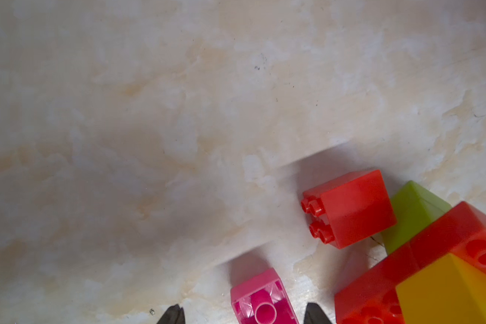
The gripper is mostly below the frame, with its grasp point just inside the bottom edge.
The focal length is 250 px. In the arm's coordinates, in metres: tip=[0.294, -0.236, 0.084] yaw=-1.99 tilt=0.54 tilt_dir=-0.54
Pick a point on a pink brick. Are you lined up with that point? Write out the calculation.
Pink brick: pixel (264, 315)
Spot straight below the gripper: (231, 267)
Offset right in the image ≈ 0.019 m
Offset up in the image ≈ -0.022 m
Image right, in the arm's axes = (cos(yaw), sin(yaw)) = (cos(-1.99), sin(-1.99)) = (-0.407, -0.913)
Image up, in the arm's axes = (-sin(yaw), cos(yaw)) = (0.913, -0.407)
Move = offset right · image right + offset up · image up = 0.019 · (-0.407, -0.913) + (-0.022) · (0.913, -0.407) = (-0.028, -0.008) m
New position = tip + move = (0.294, -0.236) + (-0.028, -0.008) = (0.266, -0.244) m
Distance to move = √((-0.028)² + (-0.008)²) = 0.029 m
Lined up (within 0.02 m)? 0.029 ≥ 0.02, so no
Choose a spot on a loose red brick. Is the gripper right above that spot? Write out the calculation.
Loose red brick: pixel (349, 206)
Spot straight below the gripper: (231, 267)
Offset right in the image ≈ 0.067 m
Offset up in the image ≈ 0.039 m
Image right, in the arm's axes = (cos(yaw), sin(yaw)) = (cos(-1.99), sin(-1.99)) = (-0.407, -0.913)
Image up, in the arm's axes = (-sin(yaw), cos(yaw)) = (0.913, -0.407)
Move = offset right · image right + offset up · image up = 0.067 · (-0.407, -0.913) + 0.039 · (0.913, -0.407) = (0.008, -0.077) m
New position = tip + move = (0.294, -0.236) + (0.008, -0.077) = (0.302, -0.313) m
Distance to move = √(0.008² + (-0.077)²) = 0.077 m
Lined up (within 0.02 m)? 0.077 ≥ 0.02, so no
